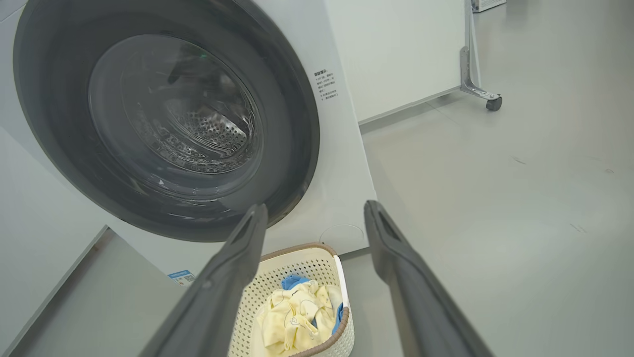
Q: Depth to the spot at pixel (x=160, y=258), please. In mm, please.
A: About 609mm.
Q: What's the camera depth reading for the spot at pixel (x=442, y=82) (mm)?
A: About 1076mm.
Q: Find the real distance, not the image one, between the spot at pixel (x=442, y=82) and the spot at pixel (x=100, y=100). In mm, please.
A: About 1169mm.
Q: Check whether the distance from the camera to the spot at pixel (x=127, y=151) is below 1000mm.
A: Yes.
